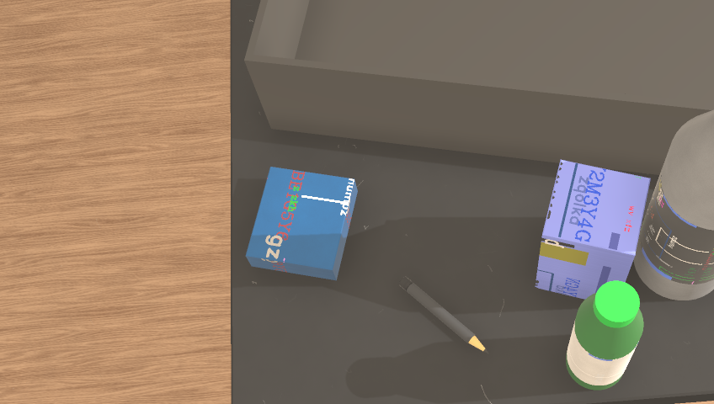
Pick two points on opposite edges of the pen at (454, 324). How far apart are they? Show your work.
True size: about 9.7 cm
Edge pixels: (401, 279), (487, 353)
Size in the image = sqrt((487 - 401)^2 + (353 - 279)^2) = 113 px
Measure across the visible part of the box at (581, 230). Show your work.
True size: about 6.8 cm
Edge pixels: (545, 223), (636, 242)
Size in the image = sqrt((636 - 545)^2 + (242 - 223)^2) = 93 px
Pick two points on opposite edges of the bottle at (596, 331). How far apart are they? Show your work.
True size: about 4.5 cm
Edge pixels: (574, 324), (635, 345)
Size in the image = sqrt((635 - 574)^2 + (345 - 324)^2) = 65 px
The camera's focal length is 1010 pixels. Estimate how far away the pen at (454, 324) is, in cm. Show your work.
Depth = focal length * true size / size in the image = 1010 * 9.7 / 113 = 86.7 cm
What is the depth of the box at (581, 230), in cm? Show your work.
Depth = focal length * true size / size in the image = 1010 * 6.8 / 93 = 73.8 cm
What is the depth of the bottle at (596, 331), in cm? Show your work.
Depth = focal length * true size / size in the image = 1010 * 4.5 / 65 = 69.9 cm
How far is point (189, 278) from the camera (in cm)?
173.4
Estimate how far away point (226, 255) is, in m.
1.744
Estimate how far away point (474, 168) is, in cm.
91.7
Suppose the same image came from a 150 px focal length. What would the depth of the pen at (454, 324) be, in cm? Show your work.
Depth = focal length * true size / size in the image = 150 * 9.7 / 113 = 12.9 cm
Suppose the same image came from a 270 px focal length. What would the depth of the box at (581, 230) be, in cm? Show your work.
Depth = focal length * true size / size in the image = 270 * 6.8 / 93 = 19.7 cm
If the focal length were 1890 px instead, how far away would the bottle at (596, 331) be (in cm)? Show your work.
Depth = focal length * true size / size in the image = 1890 * 4.5 / 65 = 130.8 cm
